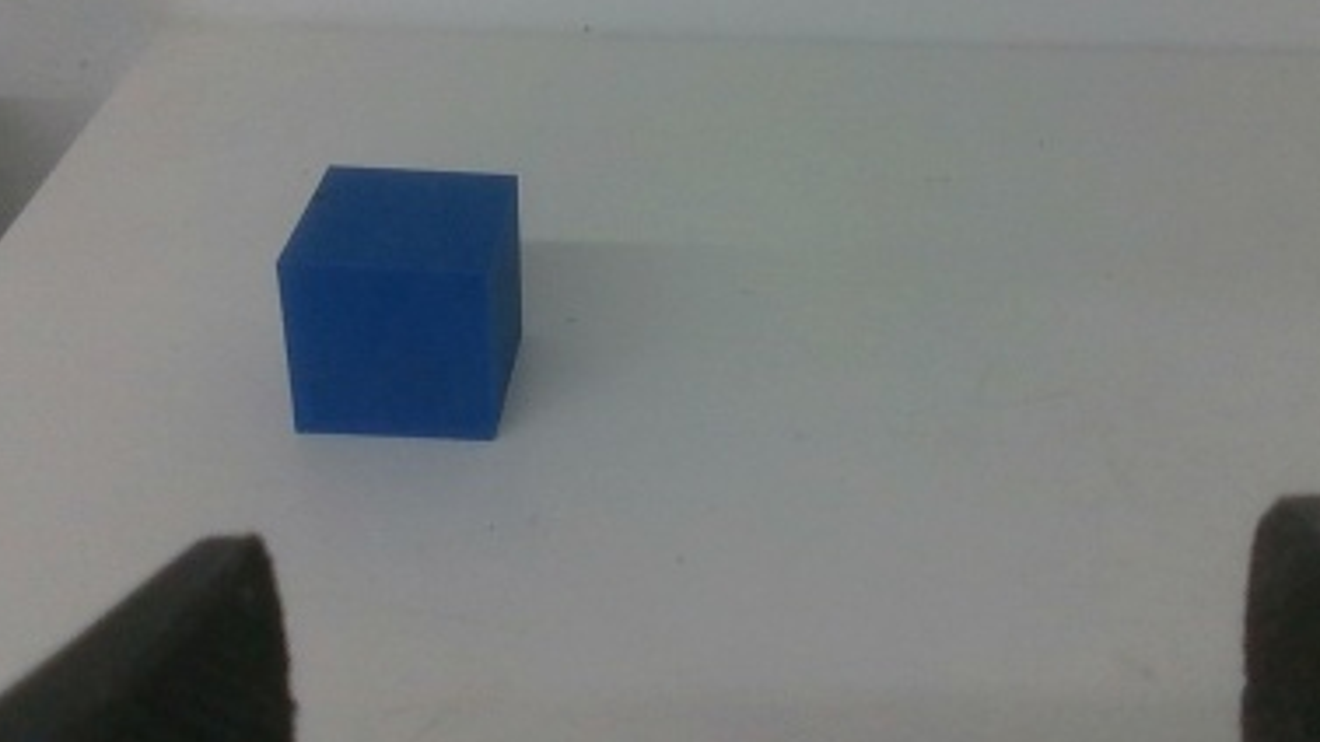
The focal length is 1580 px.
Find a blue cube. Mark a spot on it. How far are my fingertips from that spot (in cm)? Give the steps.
Where the fingertips would meet: at (795, 616), depth ≈ 11.9 cm
Blue cube: at (397, 264), depth ≈ 38.3 cm
Forward = object depth − fingertip depth = 38.3 − 11.9 = 26.4 cm
Right of the fingertips ≈ -8.8 cm
Down from the fingertips ≈ -2.2 cm
Distance = √(forward² + right² + down²) = √(26.4² + (-8.8)² + (-2.2)²) = 27.9 cm
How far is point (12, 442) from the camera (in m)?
0.413
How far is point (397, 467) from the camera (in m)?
0.405
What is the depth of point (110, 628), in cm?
10.0
